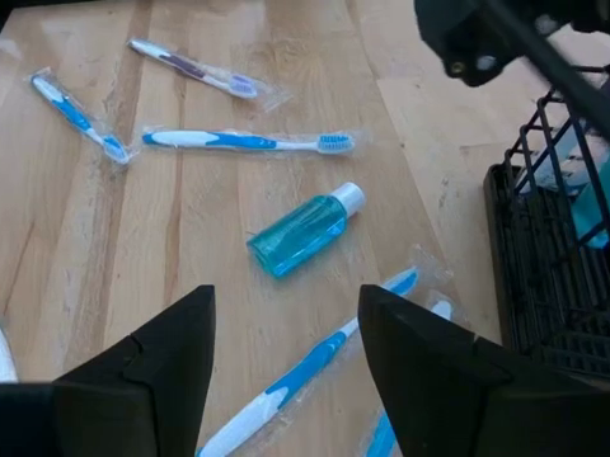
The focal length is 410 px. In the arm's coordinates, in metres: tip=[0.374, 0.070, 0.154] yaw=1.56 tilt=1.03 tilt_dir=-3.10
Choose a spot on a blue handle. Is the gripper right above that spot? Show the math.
Blue handle: at (314, 362)
Spot straight below the gripper: (292, 429)
Error right in the picture ≈ 0.016 m
Error up in the picture ≈ 0.035 m
Picture right, in the arm's axes = (cos(yaw), sin(yaw)) = (cos(1.56), sin(1.56)) = (0.011, 1.000)
Picture up, in the arm's axes = (-sin(yaw), cos(yaw)) = (-1.000, 0.011)
Move = error right * picture right + error up * picture up = 0.016 * (0.011, 1.000) + 0.035 * (-1.000, 0.011) = (-0.035, 0.016) m
New position = tip + move = (0.374, 0.070) + (-0.035, 0.016) = (0.339, 0.086) m
Distance to move = sqrt((-0.035)^2 + 0.016^2) = 0.038 m
Lined up (within 0.02 m)? 0.038 >= 0.02, so no
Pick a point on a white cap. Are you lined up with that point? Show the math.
White cap: at (348, 194)
Spot straight below the gripper: (292, 429)
Error right in the picture ≈ 0.050 m
Error up in the picture ≈ 0.149 m
Picture right, in the arm's axes = (cos(yaw), sin(yaw)) = (cos(1.56), sin(1.56)) = (0.011, 1.000)
Picture up, in the arm's axes = (-sin(yaw), cos(yaw)) = (-1.000, 0.011)
Move = error right * picture right + error up * picture up = 0.050 * (0.011, 1.000) + 0.149 * (-1.000, 0.011) = (-0.148, 0.052) m
New position = tip + move = (0.374, 0.070) + (-0.148, 0.052) = (0.226, 0.122) m
Distance to move = sqrt((-0.148)^2 + 0.052^2) = 0.157 m
Lined up (within 0.02 m)? 0.157 >= 0.02, so no
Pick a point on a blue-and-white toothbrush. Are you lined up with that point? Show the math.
Blue-and-white toothbrush: at (60, 100)
Spot straight below the gripper: (292, 429)
Error right in the picture ≈ -0.204 m
Error up in the picture ≈ 0.291 m
Picture right, in the arm's axes = (cos(yaw), sin(yaw)) = (cos(1.56), sin(1.56)) = (0.011, 1.000)
Picture up, in the arm's axes = (-sin(yaw), cos(yaw)) = (-1.000, 0.011)
Move = error right * picture right + error up * picture up = -0.204 * (0.011, 1.000) + 0.291 * (-1.000, 0.011) = (-0.293, -0.201) m
New position = tip + move = (0.374, 0.070) + (-0.293, -0.201) = (0.081, -0.131) m
Distance to move = sqrt((-0.293)^2 + (-0.201)^2) = 0.355 m
Lined up (within 0.02 m)? 0.355 >= 0.02, so no
